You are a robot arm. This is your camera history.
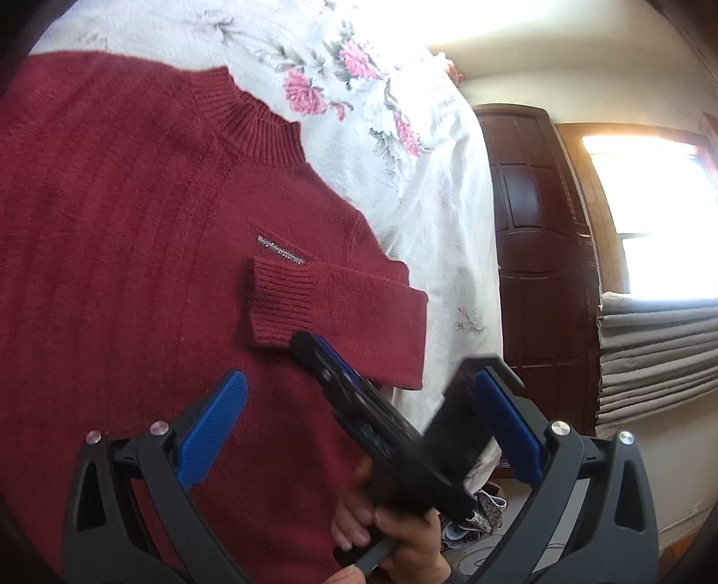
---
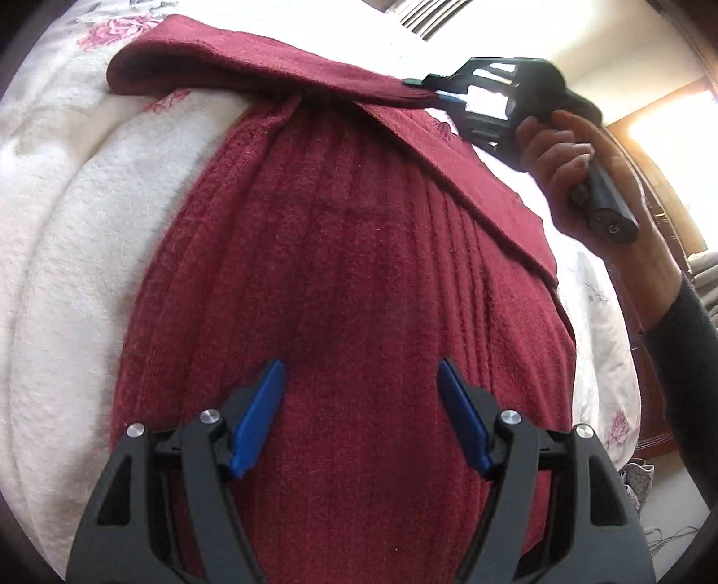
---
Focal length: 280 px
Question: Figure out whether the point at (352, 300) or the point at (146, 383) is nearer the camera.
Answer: point at (146, 383)

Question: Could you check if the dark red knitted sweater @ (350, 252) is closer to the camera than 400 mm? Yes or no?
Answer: yes

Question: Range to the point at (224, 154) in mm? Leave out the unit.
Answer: 115

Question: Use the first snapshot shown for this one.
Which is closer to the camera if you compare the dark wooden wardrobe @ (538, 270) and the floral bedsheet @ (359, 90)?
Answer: floral bedsheet

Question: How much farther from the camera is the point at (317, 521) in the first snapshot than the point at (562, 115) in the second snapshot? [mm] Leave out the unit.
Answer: 83

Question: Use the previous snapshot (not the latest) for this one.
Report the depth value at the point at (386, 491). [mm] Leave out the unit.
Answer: 151

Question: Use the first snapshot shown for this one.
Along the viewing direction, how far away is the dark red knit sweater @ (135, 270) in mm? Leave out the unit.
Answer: 128

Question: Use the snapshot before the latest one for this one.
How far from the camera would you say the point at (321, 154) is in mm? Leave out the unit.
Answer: 309

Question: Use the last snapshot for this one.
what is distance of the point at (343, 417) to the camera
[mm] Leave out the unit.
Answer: 114

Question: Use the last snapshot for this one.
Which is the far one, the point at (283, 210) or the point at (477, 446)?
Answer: point at (283, 210)

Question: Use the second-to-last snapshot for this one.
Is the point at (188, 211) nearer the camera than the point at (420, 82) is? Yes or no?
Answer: yes

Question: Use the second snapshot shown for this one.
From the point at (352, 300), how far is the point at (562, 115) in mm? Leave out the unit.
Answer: 216

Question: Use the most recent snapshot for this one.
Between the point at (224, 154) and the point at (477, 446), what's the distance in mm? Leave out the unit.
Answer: 162

